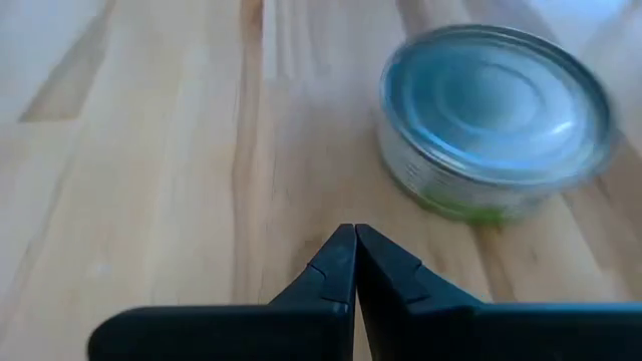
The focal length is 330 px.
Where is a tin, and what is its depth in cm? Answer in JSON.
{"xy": [498, 133], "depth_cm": 12.1}
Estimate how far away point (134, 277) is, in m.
0.124
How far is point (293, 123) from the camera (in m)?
0.162
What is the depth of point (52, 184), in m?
0.147
